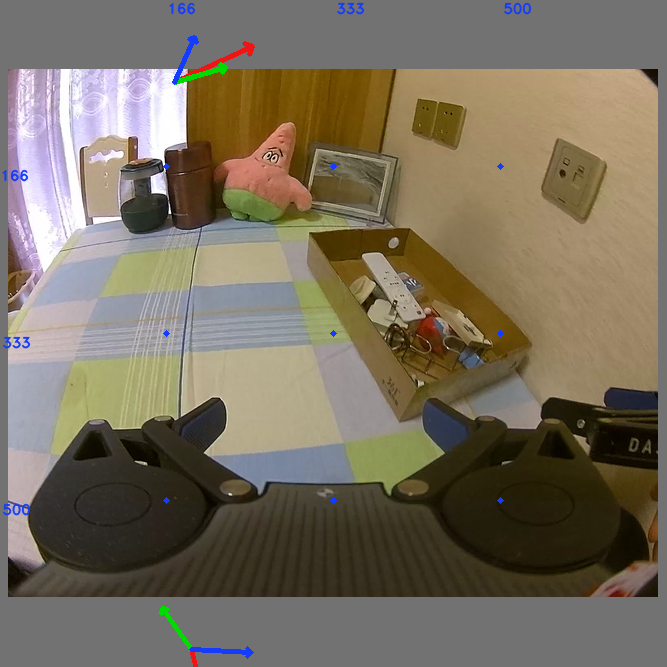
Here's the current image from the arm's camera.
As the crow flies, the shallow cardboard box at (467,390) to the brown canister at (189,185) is 0.643 meters.
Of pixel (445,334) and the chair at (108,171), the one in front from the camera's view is pixel (445,334).
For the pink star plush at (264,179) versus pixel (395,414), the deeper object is the pink star plush at (264,179).
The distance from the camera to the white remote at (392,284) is 0.436 meters.
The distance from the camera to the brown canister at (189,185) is 0.558 meters.
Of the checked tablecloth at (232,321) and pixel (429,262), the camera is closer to the checked tablecloth at (232,321).
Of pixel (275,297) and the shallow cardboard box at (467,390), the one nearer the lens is the shallow cardboard box at (467,390).
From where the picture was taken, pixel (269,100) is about 0.557 meters away.
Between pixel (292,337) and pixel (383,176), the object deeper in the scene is pixel (383,176).
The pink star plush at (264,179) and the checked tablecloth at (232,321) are 0.345 meters apart.
